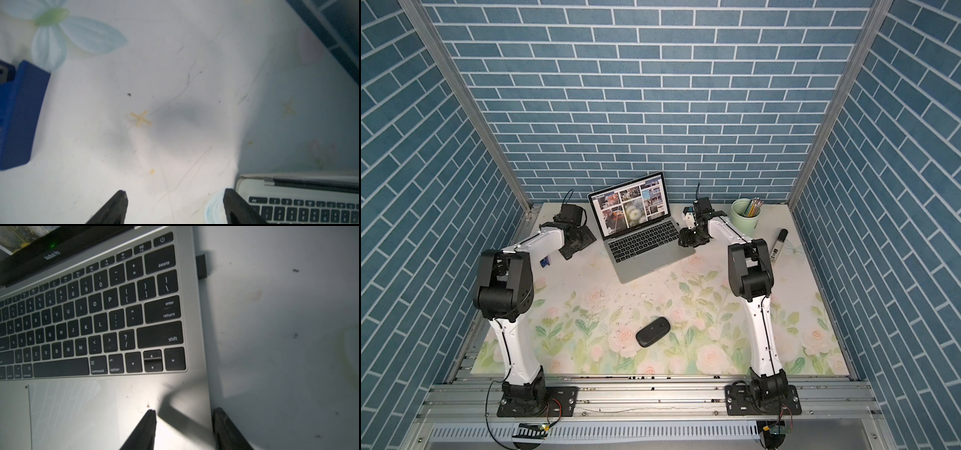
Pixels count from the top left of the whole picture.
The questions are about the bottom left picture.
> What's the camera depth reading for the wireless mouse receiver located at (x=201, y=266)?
3.7 inches, roughly.
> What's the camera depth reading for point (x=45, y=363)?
5.6 inches, roughly.
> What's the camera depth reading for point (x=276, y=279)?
3.4 inches, roughly.
